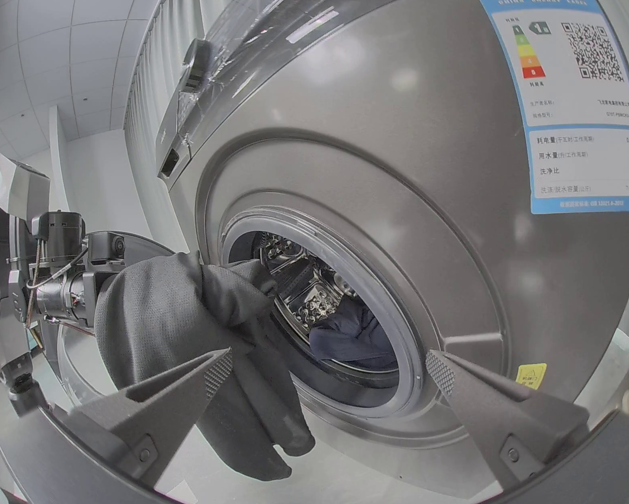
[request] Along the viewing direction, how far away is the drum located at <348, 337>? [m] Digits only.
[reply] 0.401
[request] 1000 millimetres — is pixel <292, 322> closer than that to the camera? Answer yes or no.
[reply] yes
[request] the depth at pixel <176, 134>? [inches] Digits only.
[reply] 8.9
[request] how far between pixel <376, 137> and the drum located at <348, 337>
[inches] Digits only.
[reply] 15.1
